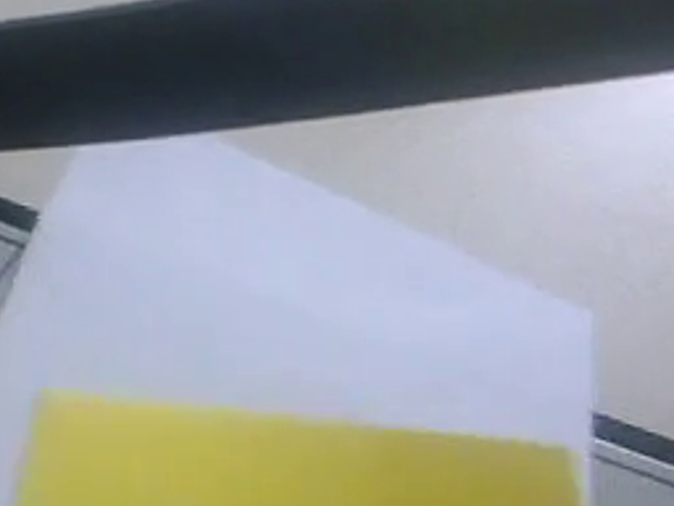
At what distance from the camera does the cutter blade @ (x=327, y=32) appear?
Options: 346 mm | 192 mm
192 mm
Farther one, point (x=659, y=388) or point (x=427, y=88)?
Options: point (x=659, y=388) | point (x=427, y=88)
point (x=659, y=388)
Give the depth of point (x=654, y=301) relative to the camera.
Options: 1317 mm | 301 mm | 144 mm | 630 mm
301 mm
